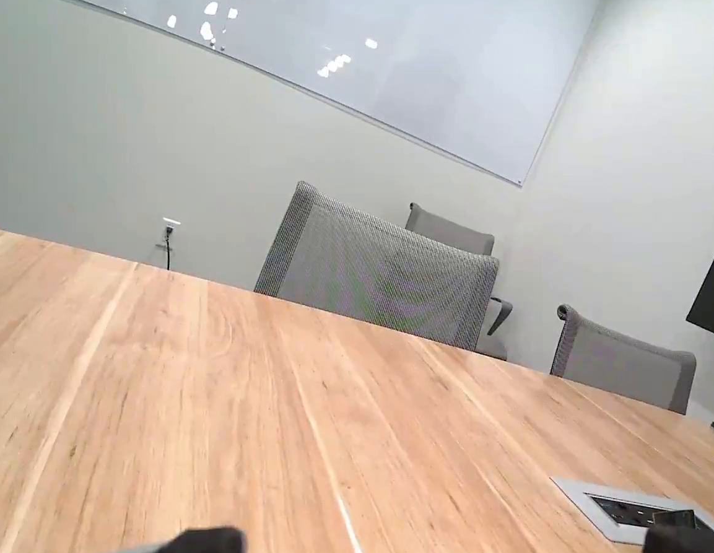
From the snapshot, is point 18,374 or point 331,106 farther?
point 331,106

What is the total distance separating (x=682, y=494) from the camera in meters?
0.702

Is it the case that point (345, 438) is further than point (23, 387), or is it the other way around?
point (345, 438)

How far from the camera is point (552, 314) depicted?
7.767 ft

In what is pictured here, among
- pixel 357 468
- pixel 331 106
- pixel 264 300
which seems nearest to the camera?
pixel 357 468

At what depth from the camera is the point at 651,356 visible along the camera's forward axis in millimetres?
1312

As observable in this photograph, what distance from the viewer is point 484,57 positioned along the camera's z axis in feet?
8.869

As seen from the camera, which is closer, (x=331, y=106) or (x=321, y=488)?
(x=321, y=488)

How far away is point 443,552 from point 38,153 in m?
2.498

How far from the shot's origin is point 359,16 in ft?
8.414

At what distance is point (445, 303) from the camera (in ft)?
4.011

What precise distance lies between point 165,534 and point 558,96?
112.84 inches

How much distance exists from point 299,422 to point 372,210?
224.7 cm

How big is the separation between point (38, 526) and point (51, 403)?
144 mm

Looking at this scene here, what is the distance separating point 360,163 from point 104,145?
1021 mm

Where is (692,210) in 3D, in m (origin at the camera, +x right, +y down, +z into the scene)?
(1.061, -0.240, 1.824)

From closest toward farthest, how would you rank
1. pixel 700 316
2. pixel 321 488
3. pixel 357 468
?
pixel 321 488
pixel 357 468
pixel 700 316

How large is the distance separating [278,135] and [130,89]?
59.1 cm

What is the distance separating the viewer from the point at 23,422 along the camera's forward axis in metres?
0.397

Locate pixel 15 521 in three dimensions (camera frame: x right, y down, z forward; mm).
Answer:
(-182, 123, 303)

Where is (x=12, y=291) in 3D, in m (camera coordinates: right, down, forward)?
(-0.348, 0.009, 0.618)

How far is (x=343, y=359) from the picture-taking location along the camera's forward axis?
781 mm

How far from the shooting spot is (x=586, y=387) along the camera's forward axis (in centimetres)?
117.9
